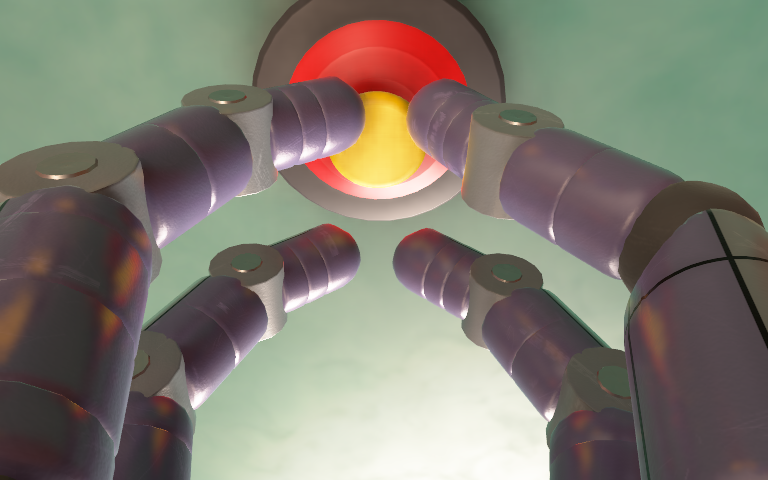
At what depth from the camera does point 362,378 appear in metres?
0.251

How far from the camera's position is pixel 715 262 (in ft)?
0.229

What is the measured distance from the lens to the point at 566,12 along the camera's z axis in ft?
0.541

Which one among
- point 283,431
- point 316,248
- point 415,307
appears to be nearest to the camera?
point 316,248

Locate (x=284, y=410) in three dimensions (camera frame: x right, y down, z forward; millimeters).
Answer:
(-48, 83, 264)

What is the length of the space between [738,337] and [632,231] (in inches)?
1.33

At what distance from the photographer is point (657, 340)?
66 mm

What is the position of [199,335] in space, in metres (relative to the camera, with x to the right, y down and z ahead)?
(-0.041, 0.021, 0.120)

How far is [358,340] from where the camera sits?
23.8 centimetres

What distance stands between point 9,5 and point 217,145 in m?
0.115

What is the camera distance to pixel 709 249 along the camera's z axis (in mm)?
73

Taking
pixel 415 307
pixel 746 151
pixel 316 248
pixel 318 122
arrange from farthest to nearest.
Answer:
1. pixel 415 307
2. pixel 746 151
3. pixel 316 248
4. pixel 318 122

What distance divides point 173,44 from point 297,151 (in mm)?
77

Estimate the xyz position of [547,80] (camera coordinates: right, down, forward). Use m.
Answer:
(0.053, -0.052, 0.176)

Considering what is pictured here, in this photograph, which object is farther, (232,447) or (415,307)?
(232,447)

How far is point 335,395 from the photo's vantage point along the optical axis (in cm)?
25.8

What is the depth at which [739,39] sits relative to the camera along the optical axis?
169 millimetres

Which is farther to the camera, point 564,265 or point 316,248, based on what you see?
point 564,265

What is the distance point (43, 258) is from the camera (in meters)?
0.064

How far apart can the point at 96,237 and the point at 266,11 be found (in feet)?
0.381

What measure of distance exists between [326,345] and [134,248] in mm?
169

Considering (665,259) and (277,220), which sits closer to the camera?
(665,259)

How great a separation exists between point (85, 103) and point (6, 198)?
0.121 meters
